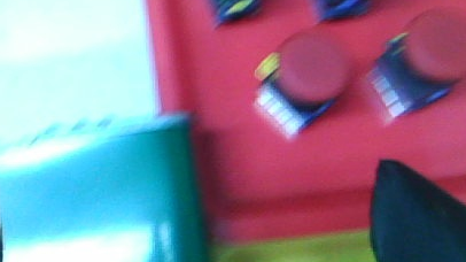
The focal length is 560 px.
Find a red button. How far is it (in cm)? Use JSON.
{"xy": [315, 63], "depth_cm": 28.4}
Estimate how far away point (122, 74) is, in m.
0.371
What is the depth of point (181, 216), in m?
0.274
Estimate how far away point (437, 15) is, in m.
0.289
